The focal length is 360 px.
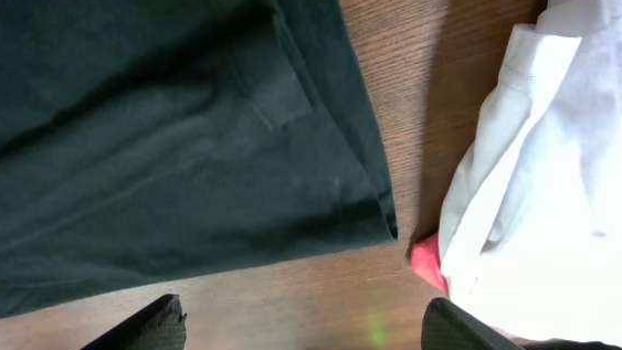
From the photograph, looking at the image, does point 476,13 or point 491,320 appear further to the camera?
point 491,320

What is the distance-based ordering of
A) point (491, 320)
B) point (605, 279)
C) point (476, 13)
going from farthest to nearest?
1. point (491, 320)
2. point (605, 279)
3. point (476, 13)

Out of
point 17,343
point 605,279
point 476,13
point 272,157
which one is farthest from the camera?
point 17,343

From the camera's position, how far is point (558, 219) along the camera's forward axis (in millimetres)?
152

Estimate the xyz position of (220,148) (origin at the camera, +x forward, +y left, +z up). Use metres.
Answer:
(0.188, 0.048, 0.014)

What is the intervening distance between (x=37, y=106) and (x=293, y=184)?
0.451 feet

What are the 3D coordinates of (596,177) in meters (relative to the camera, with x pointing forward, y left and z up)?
(0.136, -0.107, -0.001)

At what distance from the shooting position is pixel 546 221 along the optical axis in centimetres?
15.5

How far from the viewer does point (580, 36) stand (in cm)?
11.9

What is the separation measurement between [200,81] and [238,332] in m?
0.24

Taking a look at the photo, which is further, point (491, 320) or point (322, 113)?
point (491, 320)

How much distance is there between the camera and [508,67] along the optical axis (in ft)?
0.44

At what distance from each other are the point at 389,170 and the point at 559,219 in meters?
0.08

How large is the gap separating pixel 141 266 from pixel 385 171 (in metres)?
0.18

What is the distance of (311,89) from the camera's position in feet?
0.55

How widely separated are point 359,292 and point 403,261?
4.6 centimetres

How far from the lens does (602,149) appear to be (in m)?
0.13

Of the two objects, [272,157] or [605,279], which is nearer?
[272,157]

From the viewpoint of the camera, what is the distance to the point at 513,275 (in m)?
0.20

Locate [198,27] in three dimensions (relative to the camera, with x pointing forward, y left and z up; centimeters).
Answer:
(15.3, 4.8, 6.3)

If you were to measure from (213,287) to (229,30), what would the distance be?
0.19 m

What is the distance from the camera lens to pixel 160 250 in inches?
9.47

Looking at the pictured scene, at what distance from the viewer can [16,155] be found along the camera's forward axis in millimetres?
196
